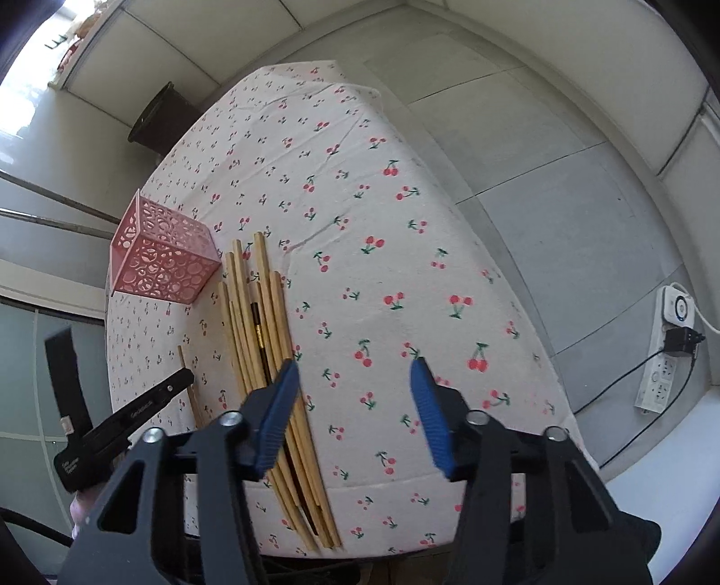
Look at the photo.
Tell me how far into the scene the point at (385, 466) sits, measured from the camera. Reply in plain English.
Roughly 6.3 inches.

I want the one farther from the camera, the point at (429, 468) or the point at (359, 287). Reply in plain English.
Farther: the point at (359, 287)

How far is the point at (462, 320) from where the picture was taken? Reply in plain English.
The point at (462, 320) sits about 6.3 inches away.

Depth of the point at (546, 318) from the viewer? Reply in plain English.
Looks like 13.8 inches.

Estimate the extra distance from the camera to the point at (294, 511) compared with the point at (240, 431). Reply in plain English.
Close to 4.1 inches.

